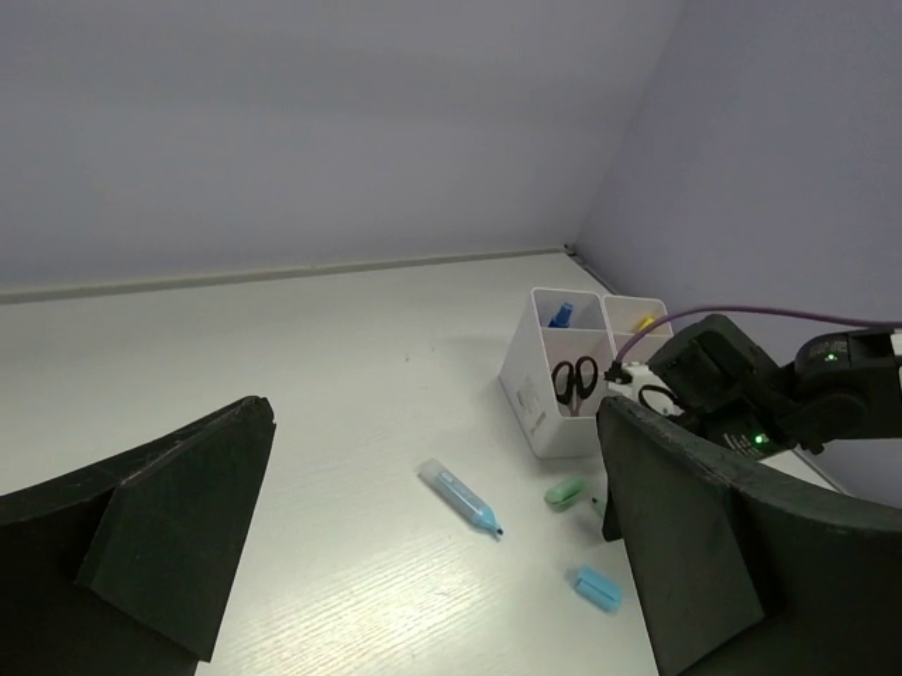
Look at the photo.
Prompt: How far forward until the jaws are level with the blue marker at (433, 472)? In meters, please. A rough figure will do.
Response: 0.17m.

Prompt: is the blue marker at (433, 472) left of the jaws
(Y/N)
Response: Y.

